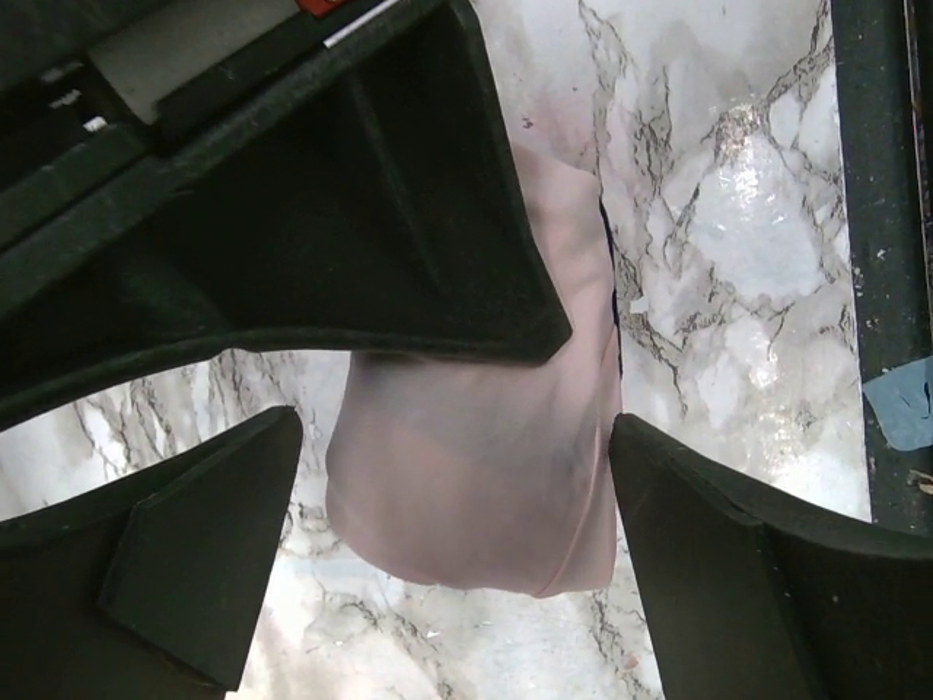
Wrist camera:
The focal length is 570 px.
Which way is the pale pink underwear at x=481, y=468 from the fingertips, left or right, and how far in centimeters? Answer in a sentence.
Taken left-right from the claw, the pale pink underwear at x=481, y=468 is located 0.9cm to the right.
